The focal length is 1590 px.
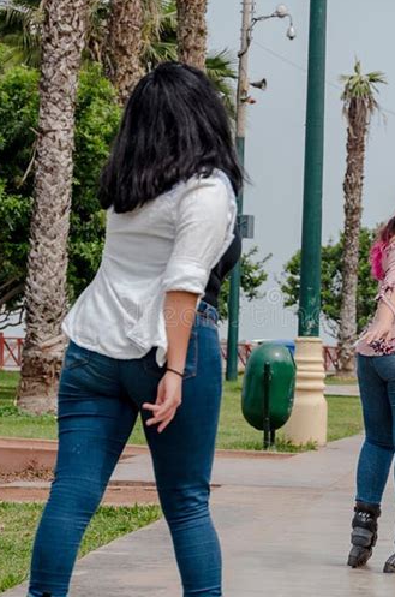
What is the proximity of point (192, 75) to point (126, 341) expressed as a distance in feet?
2.67

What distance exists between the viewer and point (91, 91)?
26.9 meters

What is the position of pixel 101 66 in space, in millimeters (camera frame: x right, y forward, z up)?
(-1819, 30193, 4390)

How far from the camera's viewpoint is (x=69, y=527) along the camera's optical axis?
4474mm

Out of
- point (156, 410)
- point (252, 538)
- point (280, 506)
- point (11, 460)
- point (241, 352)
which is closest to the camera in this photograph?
point (156, 410)

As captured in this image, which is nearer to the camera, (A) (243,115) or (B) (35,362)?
(B) (35,362)

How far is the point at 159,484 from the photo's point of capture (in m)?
4.51

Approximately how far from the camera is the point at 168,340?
171 inches

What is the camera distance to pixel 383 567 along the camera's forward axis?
7.11 meters

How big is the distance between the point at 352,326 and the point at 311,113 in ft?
94.9

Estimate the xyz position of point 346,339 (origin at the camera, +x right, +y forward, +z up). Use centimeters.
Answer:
(405, 4320, -111)

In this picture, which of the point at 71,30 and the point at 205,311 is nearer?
the point at 205,311

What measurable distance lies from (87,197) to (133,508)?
17.3 meters

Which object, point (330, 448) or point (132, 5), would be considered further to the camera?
point (132, 5)

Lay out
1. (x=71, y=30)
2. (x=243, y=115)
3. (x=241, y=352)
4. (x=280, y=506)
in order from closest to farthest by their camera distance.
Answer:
(x=280, y=506)
(x=71, y=30)
(x=243, y=115)
(x=241, y=352)

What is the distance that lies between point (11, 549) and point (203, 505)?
11.4 feet

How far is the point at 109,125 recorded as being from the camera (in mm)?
26661

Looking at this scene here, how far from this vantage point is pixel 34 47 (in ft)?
104

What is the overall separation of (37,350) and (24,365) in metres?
0.30

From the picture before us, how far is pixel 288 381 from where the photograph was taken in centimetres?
1354

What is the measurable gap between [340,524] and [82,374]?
440cm

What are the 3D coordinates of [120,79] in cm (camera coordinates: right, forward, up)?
(-121, 2505, 344)

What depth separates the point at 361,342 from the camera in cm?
688
